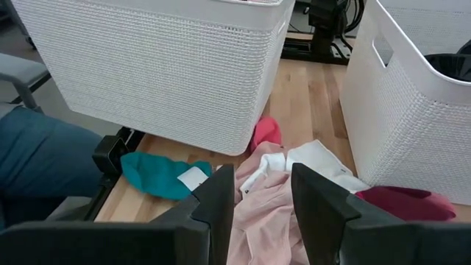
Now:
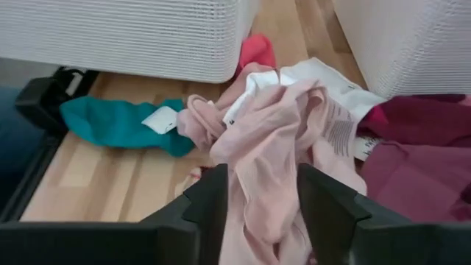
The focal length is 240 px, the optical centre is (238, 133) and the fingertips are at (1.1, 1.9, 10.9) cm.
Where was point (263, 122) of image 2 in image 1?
[269, 201]
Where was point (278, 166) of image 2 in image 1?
[276, 234]
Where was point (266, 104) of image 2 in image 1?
[273, 184]
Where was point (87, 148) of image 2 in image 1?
[134, 192]
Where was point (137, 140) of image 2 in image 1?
[172, 193]
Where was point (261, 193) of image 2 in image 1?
[262, 252]
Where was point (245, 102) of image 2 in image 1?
[258, 178]
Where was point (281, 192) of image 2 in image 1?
[276, 253]
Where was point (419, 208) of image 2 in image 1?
out of view
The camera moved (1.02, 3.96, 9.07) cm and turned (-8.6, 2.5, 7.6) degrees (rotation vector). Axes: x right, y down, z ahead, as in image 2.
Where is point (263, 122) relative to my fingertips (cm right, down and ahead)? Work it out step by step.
Same point in image 1: (269, 201)
Lens distortion: small
Corrected for the turn = (269, 201) rotated by (8.6, -2.5, -7.6) degrees = (264, 159)
Disparity in y = 159 - 122 = 37 px
Pixels from centre = 159 - 133 = 26 px
Depth = (focal length * move down - pixels from centre * move ahead) / disparity = (240 * 3.96 - 26 * 9.07) / 37 = (950.4 - 235.82) / 37 = 714.58 / 37 = 19.3 cm
Right of the camera = (x - centre x) * depth / focal length = (263 - 238) * 19.3 / 240 = 2.0 cm
Down from the camera = (y - centre y) * depth / focal length = (122 - 133) * 19.3 / 240 = -0.9 cm
Offset = (right, down, depth) - fingertips = (2.0, -0.9, 19.3) - (1.1, 1.9, 10.9) = (0.9, -2.8, 8.4) cm
Between the fingers? no
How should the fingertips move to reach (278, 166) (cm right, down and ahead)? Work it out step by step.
Same point in image 1: (276, 234)
Lens distortion: small
Corrected for the turn = (276, 234) rotated by (8.6, -2.5, -7.6) degrees = (274, 189)
Disparity in y = 189 - 166 = 23 px
Pixels from centre = 189 - 133 = 56 px
Depth = (focal length * move down - pixels from centre * move ahead) / disparity = (240 * 3.96 - 56 * 9.07) / 23 = (950.4 - 507.92) / 23 = 442.48 / 23 = 19.2 cm
Right of the camera = (x - centre x) * depth / focal length = (278 - 238) * 19.2 / 240 = 3.2 cm
Down from the camera = (y - centre y) * depth / focal length = (166 - 133) * 19.2 / 240 = 2.6 cm
Offset = (right, down, depth) - fingertips = (3.2, 2.6, 19.2) - (1.1, 1.9, 10.9) = (2.1, 0.7, 8.3) cm
Between the fingers? no
